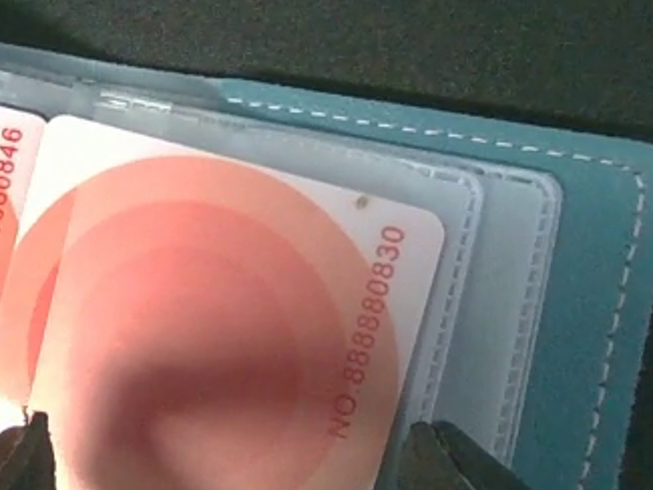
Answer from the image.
If I'm looking through this camera, how far away is the surface at x=141, y=165 (centimetres)? Leave out the unit.
Answer:
10.4
Quick one: depth of the surface at x=11, y=466 (centimetres)? Leave out the unit.
Answer:
7.8
the depth at the surface at x=29, y=105 (centimetres)? Leave out the unit.
Answer:
10.5
Give me the range from the camera to the surface at x=21, y=354. Report lengths in centimetres. Leave out the unit.
Answer:
10.5
Say the depth of the surface at x=218, y=163. Report lengths in centimetres. Leave out the unit.
Answer:
10.5
What's the 3D distance the surface at x=29, y=105 to the surface at x=11, y=466 (centimetres)? Leave out the unit.
Answer:
5.1
For the log: distance between the surface at x=141, y=165 and the surface at x=583, y=201 (centimetres)? Leave out the unit.
Answer:
5.7
